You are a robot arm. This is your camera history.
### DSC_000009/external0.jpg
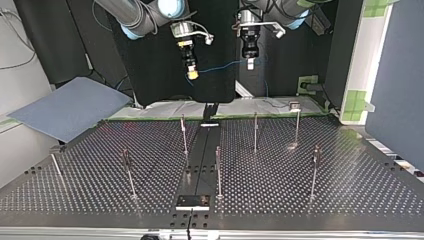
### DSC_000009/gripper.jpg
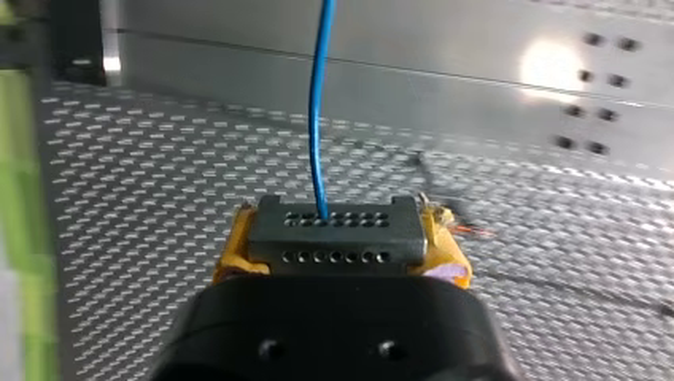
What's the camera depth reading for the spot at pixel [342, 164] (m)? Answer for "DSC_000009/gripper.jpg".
about 0.455 m

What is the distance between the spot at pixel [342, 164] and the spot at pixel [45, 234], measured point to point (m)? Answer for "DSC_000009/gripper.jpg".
about 0.324 m

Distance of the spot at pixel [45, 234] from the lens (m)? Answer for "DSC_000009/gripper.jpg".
about 0.504 m

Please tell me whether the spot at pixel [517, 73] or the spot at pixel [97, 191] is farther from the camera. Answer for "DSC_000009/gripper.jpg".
the spot at pixel [97, 191]

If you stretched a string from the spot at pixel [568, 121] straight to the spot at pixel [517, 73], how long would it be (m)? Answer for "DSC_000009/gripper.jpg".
about 0.065 m

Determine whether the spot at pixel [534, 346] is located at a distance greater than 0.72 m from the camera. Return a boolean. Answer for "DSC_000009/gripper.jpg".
false

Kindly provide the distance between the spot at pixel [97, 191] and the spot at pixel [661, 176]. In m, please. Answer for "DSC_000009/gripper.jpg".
about 0.543 m

